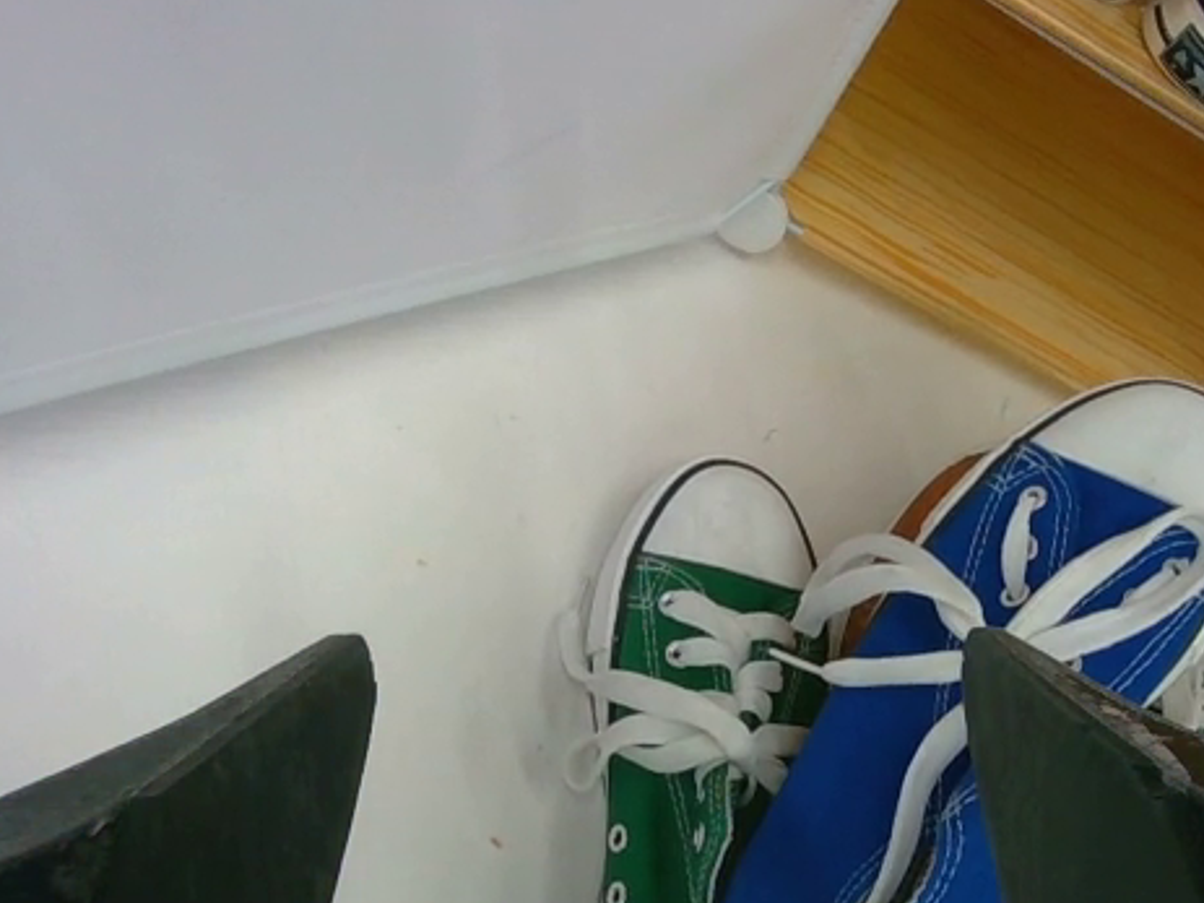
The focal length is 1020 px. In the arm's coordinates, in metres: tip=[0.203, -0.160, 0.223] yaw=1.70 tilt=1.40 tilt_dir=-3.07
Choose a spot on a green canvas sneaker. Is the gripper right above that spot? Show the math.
Green canvas sneaker: at (700, 719)
Spot straight below the gripper: (449, 890)
Offset right in the image ≈ 0.058 m
Offset up in the image ≈ 0.039 m
Image right, in the arm's axes = (cos(yaw), sin(yaw)) = (cos(1.70), sin(1.70)) = (-0.129, 0.992)
Image up, in the arm's axes = (-sin(yaw), cos(yaw)) = (-0.992, -0.129)
Move = offset right × image right + offset up × image up = 0.058 × (-0.129, 0.992) + 0.039 × (-0.992, -0.129) = (-0.046, 0.053) m
New position = tip + move = (0.203, -0.160) + (-0.046, 0.053) = (0.157, -0.107) m
Distance to move = √((-0.046)² + 0.053²) = 0.070 m
Lined up (within 0.02 m)? 0.070 ≥ 0.02, so no
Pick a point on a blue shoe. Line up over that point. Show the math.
Blue shoe: at (1098, 539)
Spot straight below the gripper: (449, 890)
Offset right in the image ≈ 0.162 m
Offset up in the image ≈ 0.086 m
Image right, in the arm's axes = (cos(yaw), sin(yaw)) = (cos(1.70), sin(1.70)) = (-0.129, 0.992)
Image up, in the arm's axes = (-sin(yaw), cos(yaw)) = (-0.992, -0.129)
Move = offset right × image right + offset up × image up = 0.162 × (-0.129, 0.992) + 0.086 × (-0.992, -0.129) = (-0.106, 0.150) m
New position = tip + move = (0.203, -0.160) + (-0.106, 0.150) = (0.097, -0.010) m
Distance to move = √((-0.106)² + 0.150²) = 0.184 m
Lined up before moving (within 0.02 m)? 0.184 ≥ 0.02, so no
